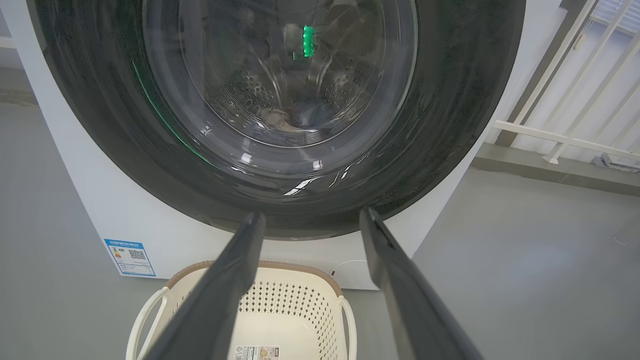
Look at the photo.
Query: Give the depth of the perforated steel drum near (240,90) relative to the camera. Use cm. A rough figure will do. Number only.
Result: 30
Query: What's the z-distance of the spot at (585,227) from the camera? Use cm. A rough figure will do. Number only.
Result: 90
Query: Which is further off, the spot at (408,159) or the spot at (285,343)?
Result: spot at (285,343)
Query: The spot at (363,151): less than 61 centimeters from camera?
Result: yes
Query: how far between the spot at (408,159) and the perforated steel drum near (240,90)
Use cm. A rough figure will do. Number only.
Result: 23
